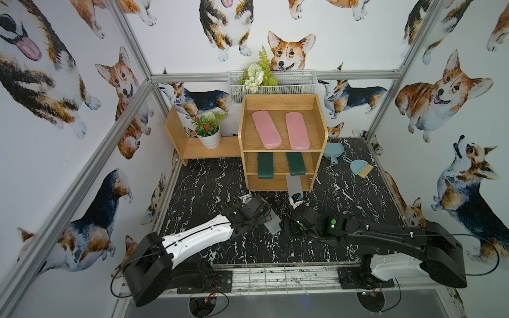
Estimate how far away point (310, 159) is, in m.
0.926
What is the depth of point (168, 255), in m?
0.426
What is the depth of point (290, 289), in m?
0.742
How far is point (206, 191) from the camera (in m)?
1.015
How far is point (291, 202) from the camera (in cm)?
75.7
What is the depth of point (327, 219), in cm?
63.3
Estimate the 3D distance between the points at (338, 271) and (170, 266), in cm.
63.3
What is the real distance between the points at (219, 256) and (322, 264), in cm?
42.3
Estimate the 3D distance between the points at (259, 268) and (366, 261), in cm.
39.9
